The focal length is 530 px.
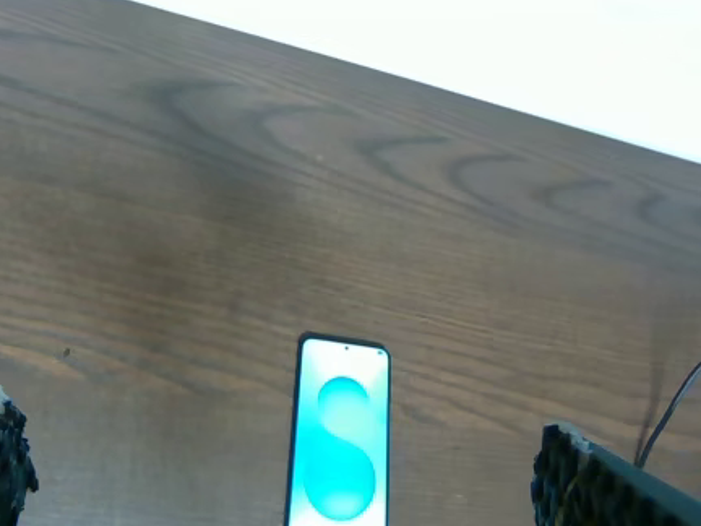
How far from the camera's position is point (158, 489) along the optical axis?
1.109ft

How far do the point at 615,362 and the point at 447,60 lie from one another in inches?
13.35

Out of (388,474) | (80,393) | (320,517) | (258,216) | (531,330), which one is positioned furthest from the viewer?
(531,330)

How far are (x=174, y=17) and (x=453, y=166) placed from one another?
30.8cm

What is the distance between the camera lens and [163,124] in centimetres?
44.2

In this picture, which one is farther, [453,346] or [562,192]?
[562,192]

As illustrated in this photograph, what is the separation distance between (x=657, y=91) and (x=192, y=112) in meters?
0.483

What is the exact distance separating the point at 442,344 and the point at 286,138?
231 millimetres

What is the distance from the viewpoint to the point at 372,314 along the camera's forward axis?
1.477 ft

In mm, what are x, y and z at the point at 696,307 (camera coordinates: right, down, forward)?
(366, 48, 603)

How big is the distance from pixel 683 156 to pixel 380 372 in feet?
1.692

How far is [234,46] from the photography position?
502mm

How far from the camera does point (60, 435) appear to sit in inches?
12.87

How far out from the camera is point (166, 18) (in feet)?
1.589

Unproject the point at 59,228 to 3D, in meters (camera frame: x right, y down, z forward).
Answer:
(-0.220, -0.027, 0.376)

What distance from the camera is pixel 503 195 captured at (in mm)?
561

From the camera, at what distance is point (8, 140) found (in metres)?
0.385

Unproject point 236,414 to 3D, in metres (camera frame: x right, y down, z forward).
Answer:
(-0.084, 0.111, 0.376)

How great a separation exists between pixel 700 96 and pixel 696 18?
0.379 ft

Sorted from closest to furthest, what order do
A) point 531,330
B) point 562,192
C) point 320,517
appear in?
point 320,517, point 531,330, point 562,192

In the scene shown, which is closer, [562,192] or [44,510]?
[44,510]

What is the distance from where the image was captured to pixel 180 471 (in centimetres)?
34.8

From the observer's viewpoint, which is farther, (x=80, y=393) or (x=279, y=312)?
(x=279, y=312)
